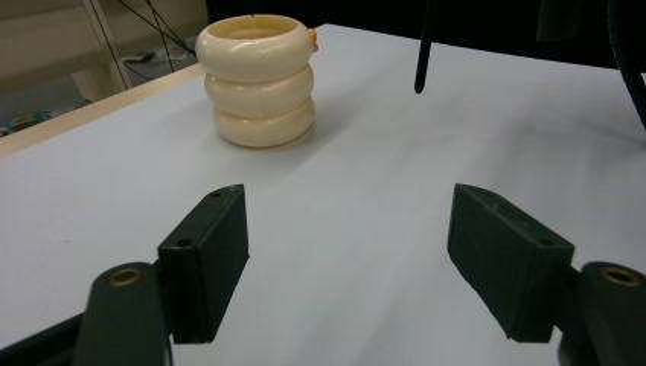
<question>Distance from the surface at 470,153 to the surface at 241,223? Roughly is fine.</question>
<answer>28 centimetres</answer>
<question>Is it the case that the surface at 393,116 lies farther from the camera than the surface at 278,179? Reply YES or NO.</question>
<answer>YES</answer>
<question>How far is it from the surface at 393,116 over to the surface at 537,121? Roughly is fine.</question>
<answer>15 centimetres</answer>
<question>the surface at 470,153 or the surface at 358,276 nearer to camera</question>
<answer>the surface at 358,276</answer>
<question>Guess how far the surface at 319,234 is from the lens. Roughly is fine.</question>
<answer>24 centimetres</answer>
